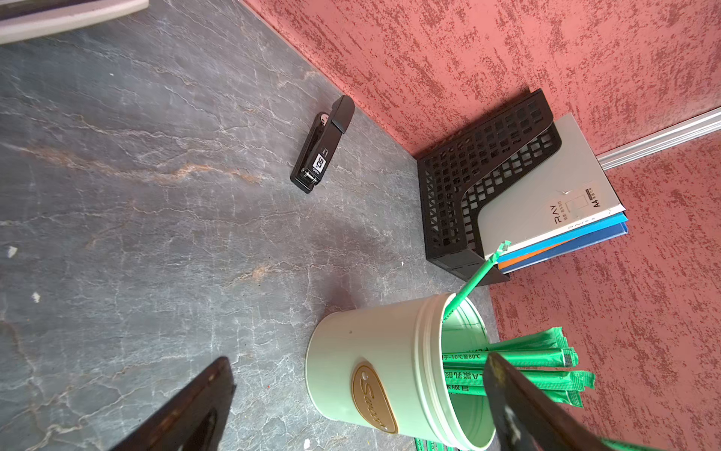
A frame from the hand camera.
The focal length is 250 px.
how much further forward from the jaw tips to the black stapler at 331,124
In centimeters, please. 30.5 centimeters
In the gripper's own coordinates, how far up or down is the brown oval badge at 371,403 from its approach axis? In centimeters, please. Down by 12.7 centimeters
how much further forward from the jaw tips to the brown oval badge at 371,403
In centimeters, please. 6.0 centimeters
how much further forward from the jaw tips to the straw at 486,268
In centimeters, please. 10.4 centimeters
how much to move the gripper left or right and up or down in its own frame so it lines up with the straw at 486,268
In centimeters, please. Right by 10.3 centimeters / down by 3.3 centimeters
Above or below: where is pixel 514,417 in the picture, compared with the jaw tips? Below
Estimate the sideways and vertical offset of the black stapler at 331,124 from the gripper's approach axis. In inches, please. Left by 1.4 inches / up by 1.8 inches
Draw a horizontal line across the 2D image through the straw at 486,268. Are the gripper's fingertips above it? Nope
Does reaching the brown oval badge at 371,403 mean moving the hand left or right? Right
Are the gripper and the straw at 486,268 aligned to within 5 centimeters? Nope
